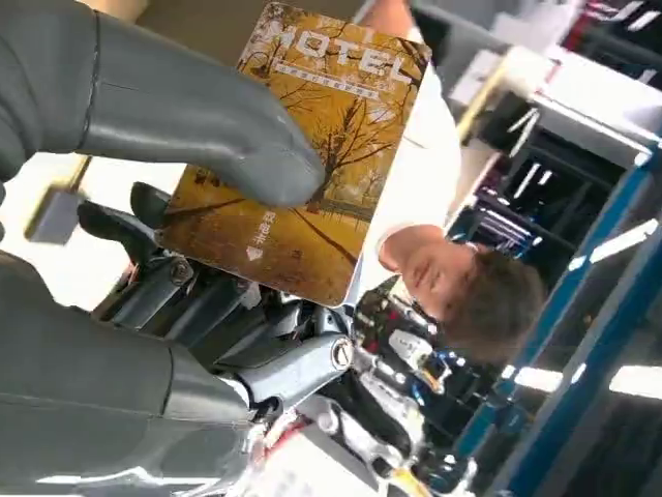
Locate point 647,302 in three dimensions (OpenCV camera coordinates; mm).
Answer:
(2419, 418, 3499)

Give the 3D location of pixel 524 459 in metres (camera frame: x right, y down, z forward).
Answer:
(1.420, 1.548, 3.308)

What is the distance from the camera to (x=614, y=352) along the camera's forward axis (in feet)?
11.360

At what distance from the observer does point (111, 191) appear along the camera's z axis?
52.6cm

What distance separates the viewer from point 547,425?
334.7 centimetres

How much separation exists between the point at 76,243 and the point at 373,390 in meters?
1.592

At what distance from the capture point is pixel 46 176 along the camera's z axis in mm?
443

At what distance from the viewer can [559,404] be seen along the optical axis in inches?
132.47

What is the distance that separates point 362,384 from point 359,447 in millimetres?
287

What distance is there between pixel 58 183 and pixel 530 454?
12.157 ft

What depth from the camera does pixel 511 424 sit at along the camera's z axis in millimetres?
3570

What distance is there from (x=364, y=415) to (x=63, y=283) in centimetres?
147.7

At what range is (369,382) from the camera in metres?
1.937

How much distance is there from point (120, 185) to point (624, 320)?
3.910 m

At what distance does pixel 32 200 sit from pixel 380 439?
159.7 cm

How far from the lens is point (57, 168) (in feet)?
1.474

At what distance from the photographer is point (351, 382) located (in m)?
1.902

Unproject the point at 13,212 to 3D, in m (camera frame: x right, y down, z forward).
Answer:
(-0.321, -0.036, 0.437)
